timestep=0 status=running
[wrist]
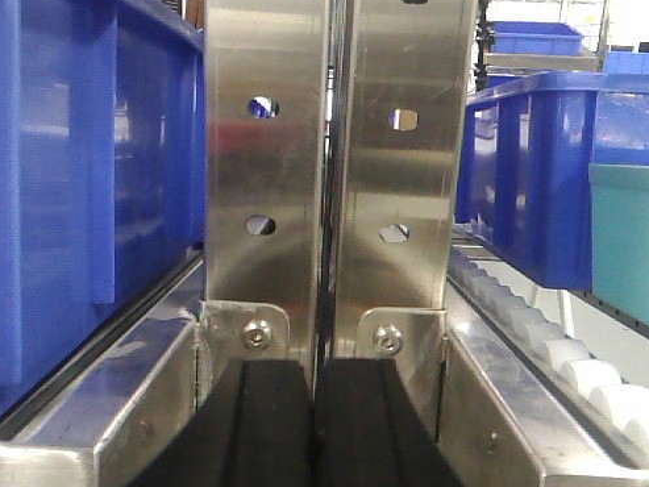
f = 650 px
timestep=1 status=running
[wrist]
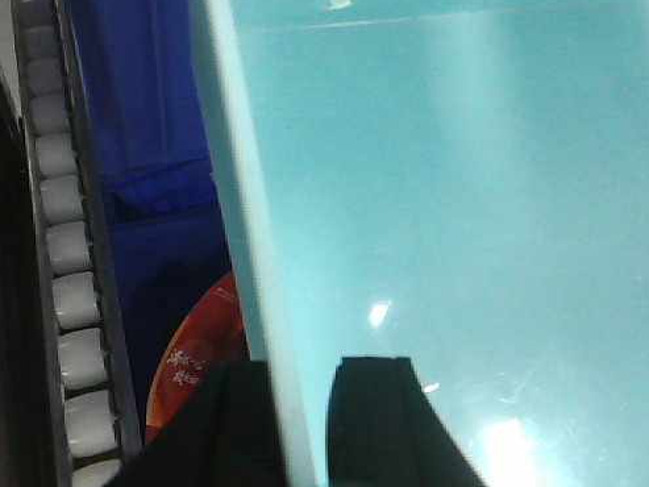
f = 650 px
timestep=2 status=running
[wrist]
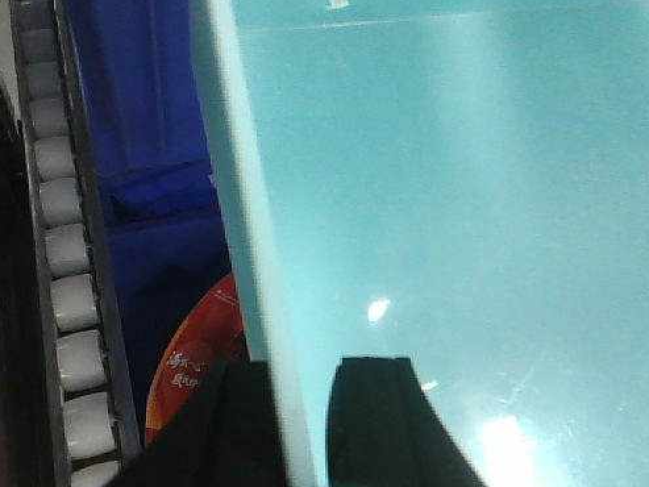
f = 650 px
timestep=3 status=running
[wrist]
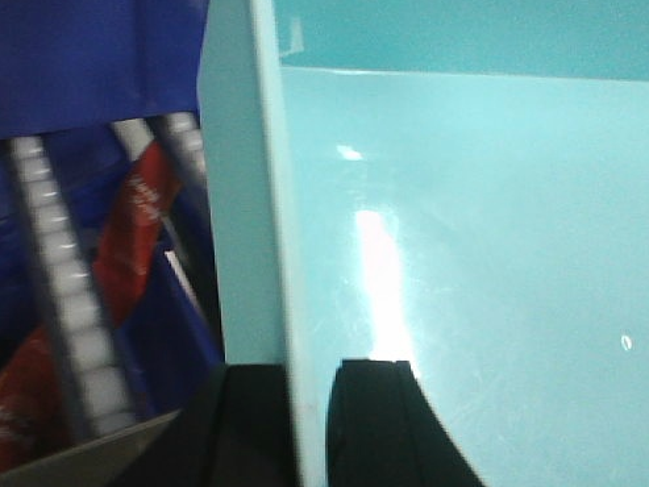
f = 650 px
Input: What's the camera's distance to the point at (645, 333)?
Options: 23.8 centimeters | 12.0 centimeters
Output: 23.8 centimeters
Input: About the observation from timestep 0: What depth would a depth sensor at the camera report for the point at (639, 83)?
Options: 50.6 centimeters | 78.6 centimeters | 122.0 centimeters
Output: 50.6 centimeters
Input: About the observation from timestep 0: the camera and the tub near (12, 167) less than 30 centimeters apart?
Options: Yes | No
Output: Yes
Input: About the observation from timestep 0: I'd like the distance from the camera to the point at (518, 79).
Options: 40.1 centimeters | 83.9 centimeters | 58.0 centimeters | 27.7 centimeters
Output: 58.0 centimeters
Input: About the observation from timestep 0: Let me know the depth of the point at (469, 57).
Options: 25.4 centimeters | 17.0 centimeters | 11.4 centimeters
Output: 25.4 centimeters
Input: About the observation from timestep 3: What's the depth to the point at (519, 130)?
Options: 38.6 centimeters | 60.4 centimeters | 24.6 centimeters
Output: 24.6 centimeters
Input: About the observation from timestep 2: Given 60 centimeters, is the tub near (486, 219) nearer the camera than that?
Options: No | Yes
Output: Yes
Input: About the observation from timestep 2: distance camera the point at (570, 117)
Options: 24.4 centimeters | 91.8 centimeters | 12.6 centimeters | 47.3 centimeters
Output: 24.4 centimeters
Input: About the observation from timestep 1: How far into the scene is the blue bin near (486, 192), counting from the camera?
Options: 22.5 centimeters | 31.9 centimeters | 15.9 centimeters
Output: 22.5 centimeters
